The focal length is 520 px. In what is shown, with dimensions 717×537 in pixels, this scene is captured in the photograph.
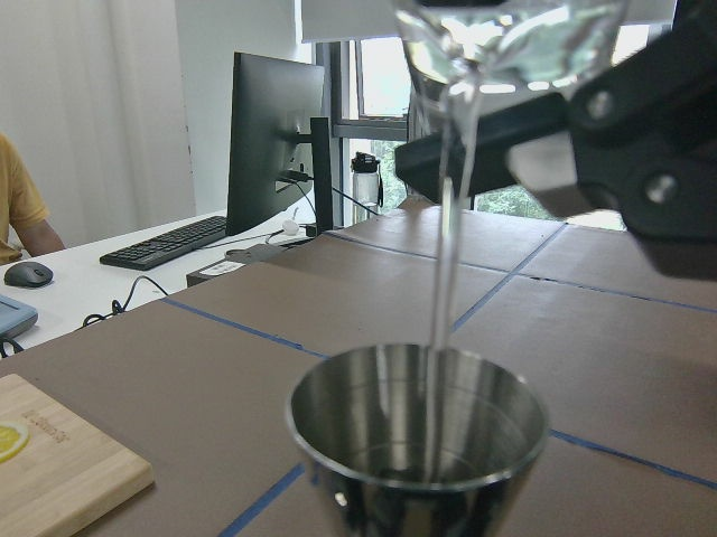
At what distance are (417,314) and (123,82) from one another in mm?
2162

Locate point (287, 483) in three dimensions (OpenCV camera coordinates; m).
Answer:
(-0.057, 0.169, 0.414)

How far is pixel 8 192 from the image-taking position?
1554 millimetres

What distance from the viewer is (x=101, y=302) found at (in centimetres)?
100.8

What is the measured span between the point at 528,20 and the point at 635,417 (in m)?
0.449

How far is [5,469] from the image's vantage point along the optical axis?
400 millimetres

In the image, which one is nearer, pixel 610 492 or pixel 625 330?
pixel 610 492

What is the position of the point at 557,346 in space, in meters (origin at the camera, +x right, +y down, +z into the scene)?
(0.242, 0.091, 0.635)

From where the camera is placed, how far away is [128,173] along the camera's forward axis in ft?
8.141

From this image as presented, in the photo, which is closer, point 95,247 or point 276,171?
point 276,171

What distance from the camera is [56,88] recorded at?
2.422m

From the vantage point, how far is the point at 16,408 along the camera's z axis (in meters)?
0.477

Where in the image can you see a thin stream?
(444, 279)

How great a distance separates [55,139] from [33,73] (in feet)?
0.977

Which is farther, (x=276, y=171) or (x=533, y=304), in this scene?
(x=276, y=171)

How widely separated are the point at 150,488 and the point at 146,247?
0.978m

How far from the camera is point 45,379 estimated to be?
1.823 feet

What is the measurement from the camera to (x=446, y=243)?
21.4 centimetres
